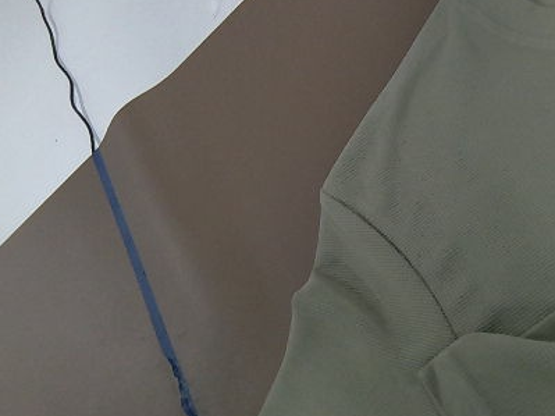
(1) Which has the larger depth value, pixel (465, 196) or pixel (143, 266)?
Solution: pixel (143, 266)
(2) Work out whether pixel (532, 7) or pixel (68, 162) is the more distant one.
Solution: pixel (68, 162)
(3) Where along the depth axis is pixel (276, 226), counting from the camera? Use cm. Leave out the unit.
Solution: 43.2
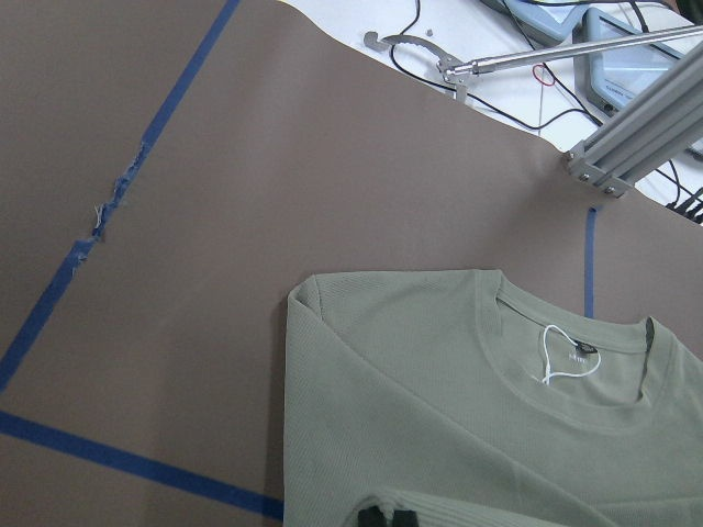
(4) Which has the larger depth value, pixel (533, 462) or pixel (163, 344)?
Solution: pixel (533, 462)
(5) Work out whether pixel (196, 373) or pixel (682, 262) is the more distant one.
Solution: pixel (682, 262)
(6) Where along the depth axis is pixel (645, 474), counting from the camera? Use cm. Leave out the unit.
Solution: 40.5
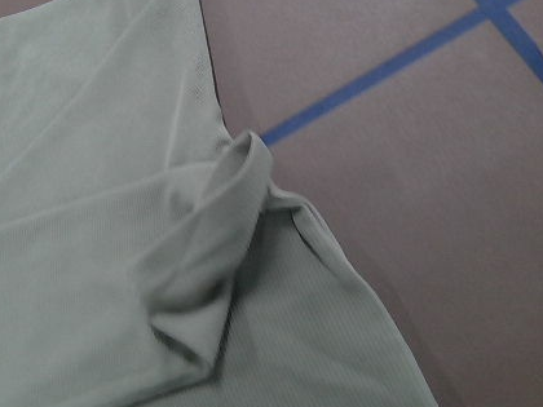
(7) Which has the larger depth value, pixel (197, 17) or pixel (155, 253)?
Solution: pixel (197, 17)
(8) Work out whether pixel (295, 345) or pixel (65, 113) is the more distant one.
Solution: pixel (65, 113)
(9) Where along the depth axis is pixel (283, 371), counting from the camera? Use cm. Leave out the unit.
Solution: 30.9
